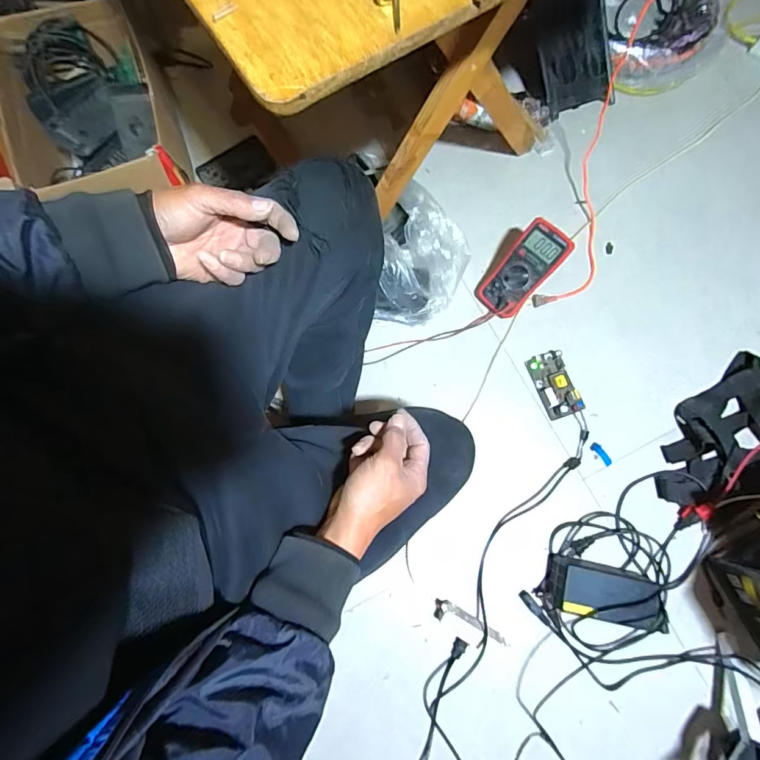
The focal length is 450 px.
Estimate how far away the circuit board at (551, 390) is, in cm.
87.7
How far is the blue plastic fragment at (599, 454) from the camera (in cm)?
86.3
